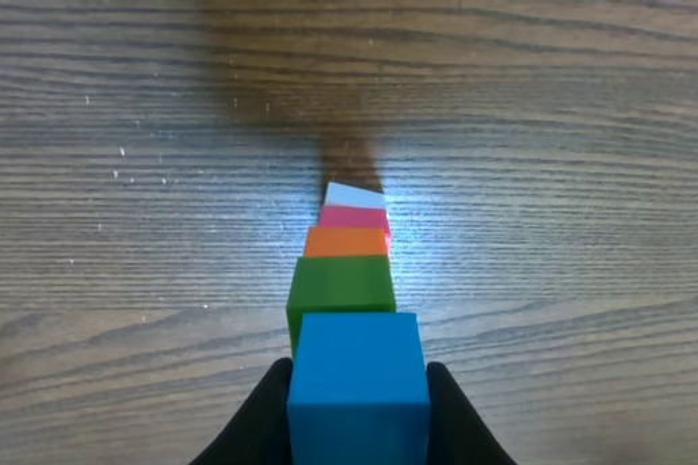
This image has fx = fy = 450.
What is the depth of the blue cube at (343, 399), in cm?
8.0
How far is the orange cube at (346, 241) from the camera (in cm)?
13.1
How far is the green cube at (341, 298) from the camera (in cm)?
10.8
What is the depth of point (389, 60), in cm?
17.7
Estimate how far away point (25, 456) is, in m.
0.256
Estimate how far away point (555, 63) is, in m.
0.180
